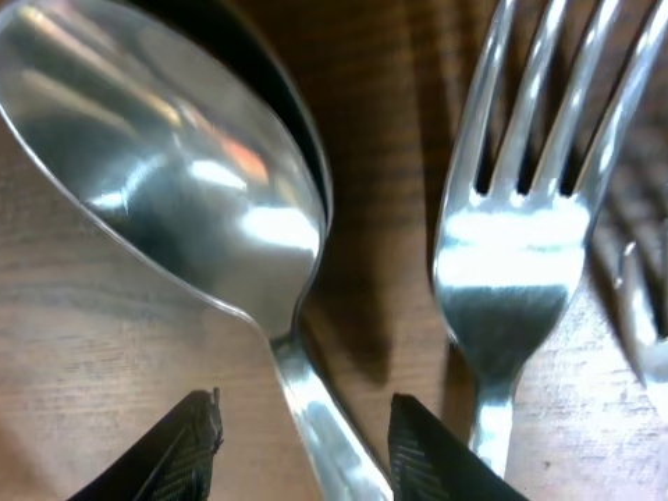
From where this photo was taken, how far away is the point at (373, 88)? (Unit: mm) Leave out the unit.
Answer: 79
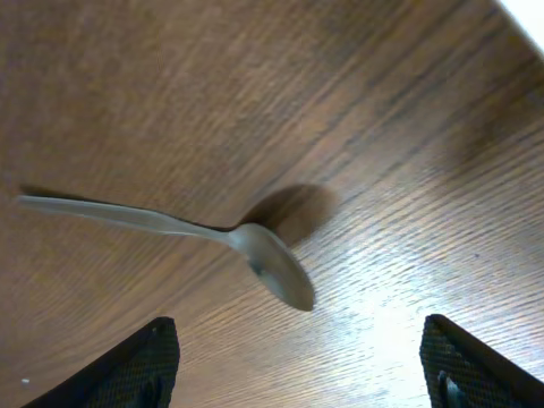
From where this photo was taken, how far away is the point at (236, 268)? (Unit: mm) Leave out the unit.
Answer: 148
